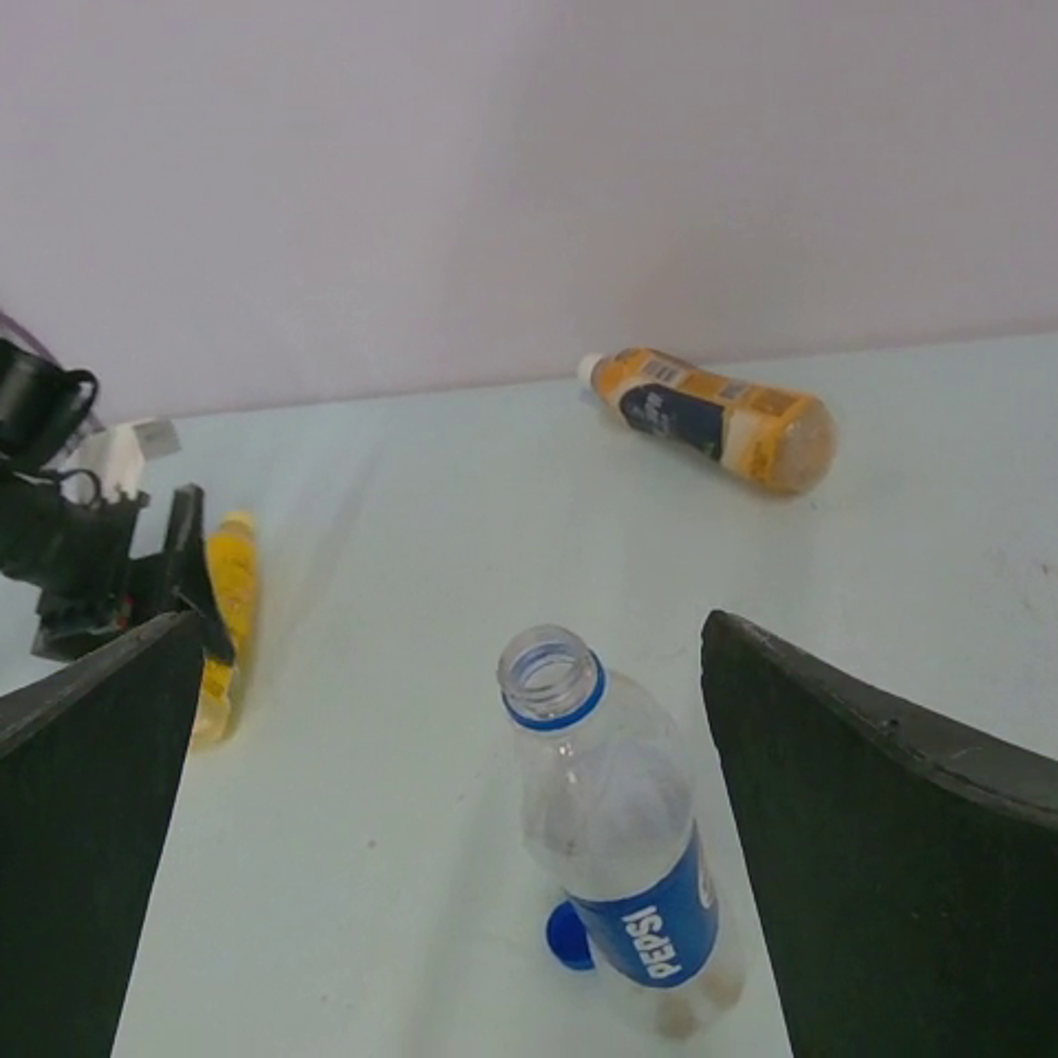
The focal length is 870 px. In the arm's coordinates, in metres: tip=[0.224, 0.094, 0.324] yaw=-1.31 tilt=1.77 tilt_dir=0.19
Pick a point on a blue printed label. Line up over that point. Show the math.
Blue printed label: at (653, 935)
Spot straight below the gripper: below the picture
Error right in the picture ≈ 0.002 m
Error up in the picture ≈ 0.040 m
Picture right, in the arm's axes = (cos(yaw), sin(yaw)) = (cos(-1.31), sin(-1.31)) = (0.258, -0.966)
Picture up, in the arm's axes = (-sin(yaw), cos(yaw)) = (0.966, 0.258)
Move = error right * picture right + error up * picture up = 0.002 * (0.258, -0.966) + 0.040 * (0.966, 0.258) = (0.039, 0.008) m
Target = tip + move = (0.224, 0.094) + (0.039, 0.008) = (0.263, 0.102) m
Distance to move = sqrt(0.039^2 + 0.008^2) = 0.040 m
Lined up before moving (within 0.02 m)? 0.040 >= 0.02, so no
